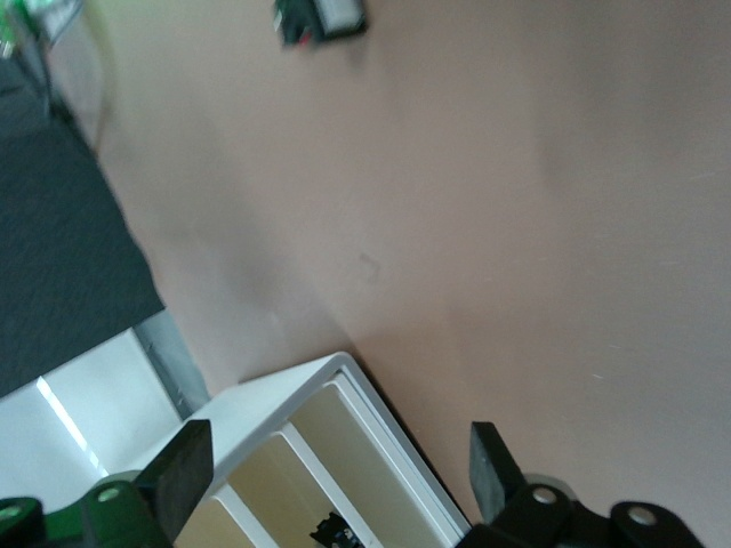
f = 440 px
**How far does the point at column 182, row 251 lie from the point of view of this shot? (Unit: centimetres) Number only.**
58

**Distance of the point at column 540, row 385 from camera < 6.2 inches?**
no

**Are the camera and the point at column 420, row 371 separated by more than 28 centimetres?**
yes

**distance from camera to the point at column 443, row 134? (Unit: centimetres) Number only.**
25

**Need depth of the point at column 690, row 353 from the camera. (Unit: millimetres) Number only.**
223

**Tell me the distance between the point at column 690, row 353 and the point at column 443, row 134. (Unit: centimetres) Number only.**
17

